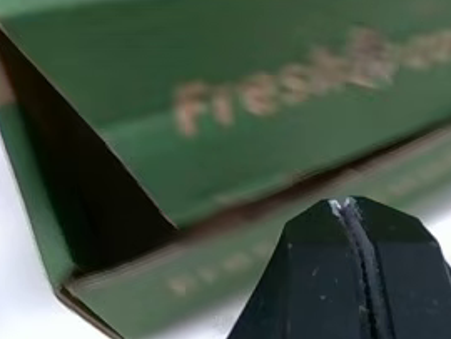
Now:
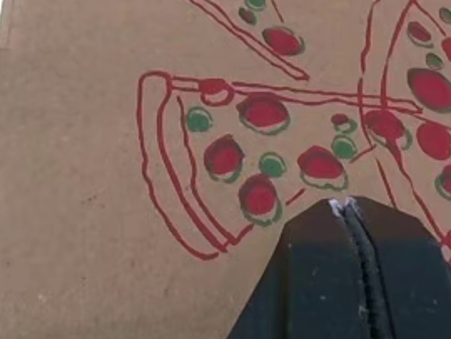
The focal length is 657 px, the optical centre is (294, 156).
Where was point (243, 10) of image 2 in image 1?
out of view
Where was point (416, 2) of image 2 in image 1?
out of view
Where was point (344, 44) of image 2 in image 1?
out of view
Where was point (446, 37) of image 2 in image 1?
out of view
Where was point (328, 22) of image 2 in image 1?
out of view
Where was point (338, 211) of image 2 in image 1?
on the gripper
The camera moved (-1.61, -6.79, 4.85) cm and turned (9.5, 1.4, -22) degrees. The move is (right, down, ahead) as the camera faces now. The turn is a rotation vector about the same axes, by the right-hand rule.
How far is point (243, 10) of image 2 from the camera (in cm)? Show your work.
In image 1: out of view, so can't triangulate
Estimated depth ≈ 12.5 cm
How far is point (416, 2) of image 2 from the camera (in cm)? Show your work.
In image 1: out of view, so can't triangulate
Estimated depth ≈ 14.5 cm
